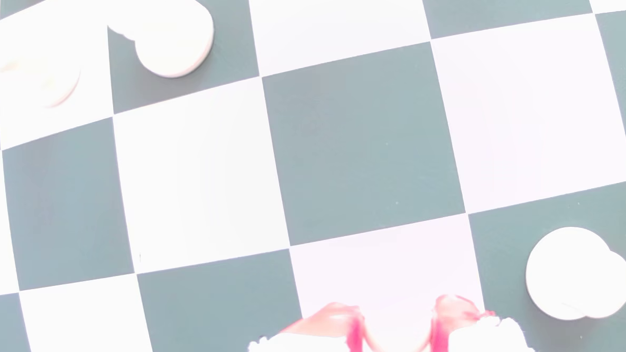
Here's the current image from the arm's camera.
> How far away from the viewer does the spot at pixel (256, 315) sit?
13.8cm
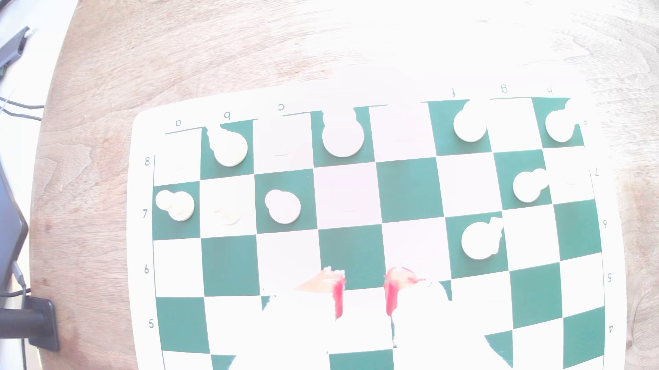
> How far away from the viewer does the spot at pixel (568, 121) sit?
24.5cm
